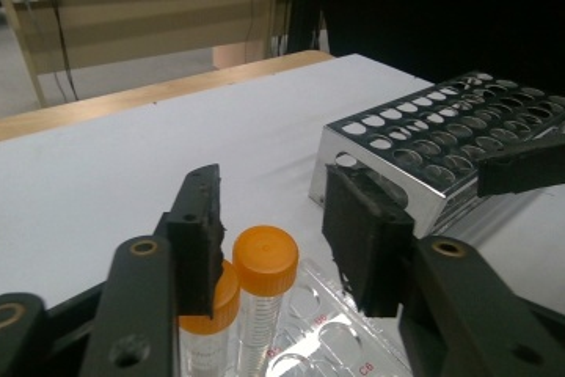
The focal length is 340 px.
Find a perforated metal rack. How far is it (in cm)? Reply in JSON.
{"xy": [418, 139], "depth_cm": 25.1}
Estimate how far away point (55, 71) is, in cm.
138.6
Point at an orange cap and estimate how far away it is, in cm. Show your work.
Pixel: (264, 247)
Opposite edges: (265, 226), (265, 296)
Size in the image = 296 - 226 = 70 px
True size ≈ 2.2 cm
Distance = focal length · true size / size in the image = 340 · 2.2 / 70 = 10.7 cm
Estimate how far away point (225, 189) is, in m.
0.31
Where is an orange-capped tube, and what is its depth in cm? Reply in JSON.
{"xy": [204, 332], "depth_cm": 8.7}
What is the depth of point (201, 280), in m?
0.07
